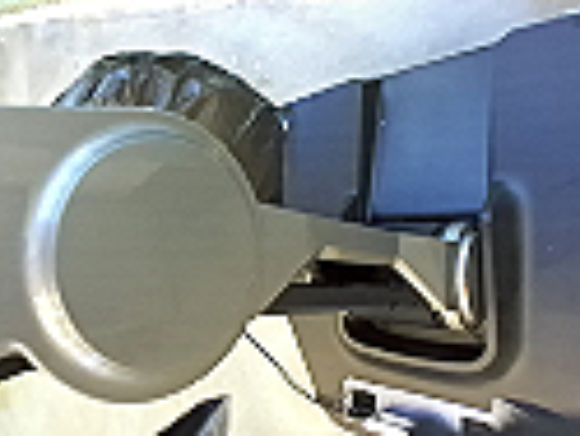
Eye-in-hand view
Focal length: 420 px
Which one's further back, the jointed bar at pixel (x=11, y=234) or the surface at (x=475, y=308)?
surface at (x=475, y=308)
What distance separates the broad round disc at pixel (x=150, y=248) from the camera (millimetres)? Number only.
187
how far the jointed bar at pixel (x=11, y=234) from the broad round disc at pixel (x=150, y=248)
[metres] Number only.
0.051
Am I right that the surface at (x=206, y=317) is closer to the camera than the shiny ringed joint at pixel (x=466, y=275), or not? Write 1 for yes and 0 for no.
1
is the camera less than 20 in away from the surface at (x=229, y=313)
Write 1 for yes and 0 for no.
1
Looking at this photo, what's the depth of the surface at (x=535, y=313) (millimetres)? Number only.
449
